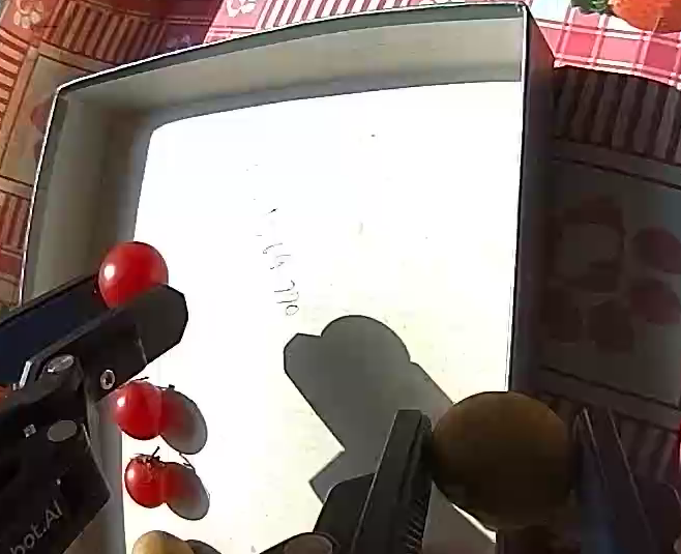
Query: Camera-to-brown longan located at (505, 461) range (centimetres)?
Result: 10.2 centimeters
Query: How far away does pixel (98, 117) sit from the point where this was shot (centimetres)?
Result: 27.1 centimeters
Query: The brown longan located at (505, 461) to pixel (388, 267), how far (centimetres)?
Result: 10.4 centimeters
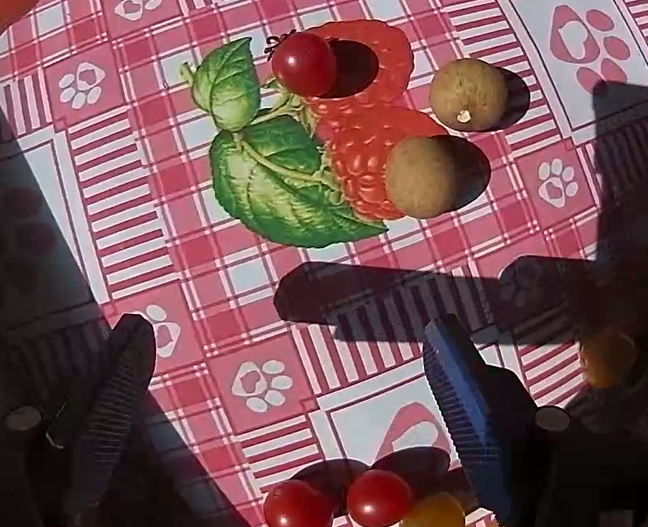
Query: Camera-to-pink checked tablecloth located at (442, 288) range (centimetres)?
Result: 16.5 centimeters
Query: How far away does pixel (273, 506) sit from the point where this was shot (centimetres)?
Result: 14.3 centimeters
Query: Pixel (582, 394) to the pink checked tablecloth located at (442, 288), how far (centimetres)?
Result: 7.6 centimeters
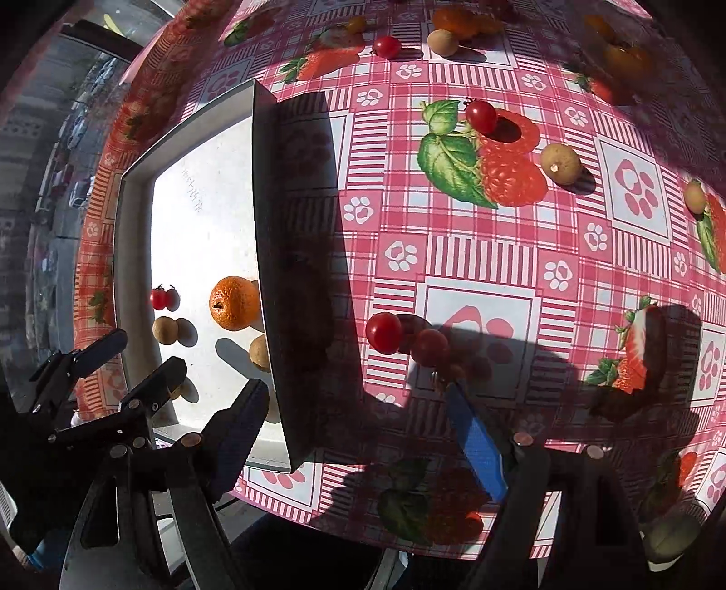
Query: Camera-to-strawberry-print tablecloth located at (477, 254) range (centimetres)?
Result: 14.8 centimeters
Query: How far away does the cherry tomato located at (384, 332) sit from the point where this was shot (centimetres)?
Result: 14.9 centimeters
Query: The strawberry-print tablecloth located at (477, 254) to pixel (202, 183), how far (centimetres)?
Result: 22.8 centimeters
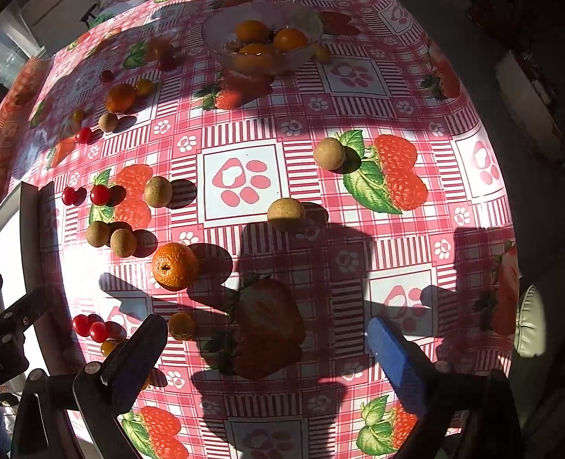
Query: Camera-to-pixel (299, 242) range (centimetres)?
Result: 18.5 centimeters
Query: How far away does pixel (136, 273) sit from the point where this was shot (centimetres)?
Result: 18.1 centimeters
Query: Pixel (136, 273) to pixel (319, 54), how far (centimetres)?
Result: 28.5 centimeters
